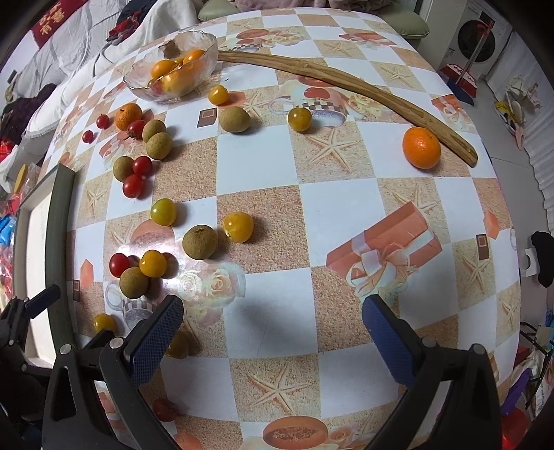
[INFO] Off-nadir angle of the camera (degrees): 16 deg
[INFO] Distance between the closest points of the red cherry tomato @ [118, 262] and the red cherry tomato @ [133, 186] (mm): 52 mm
